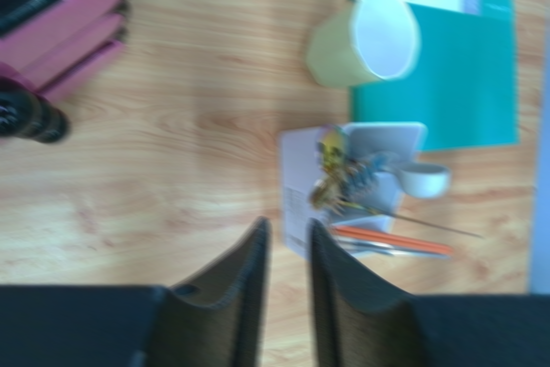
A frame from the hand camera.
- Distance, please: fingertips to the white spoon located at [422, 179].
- ~19 cm.
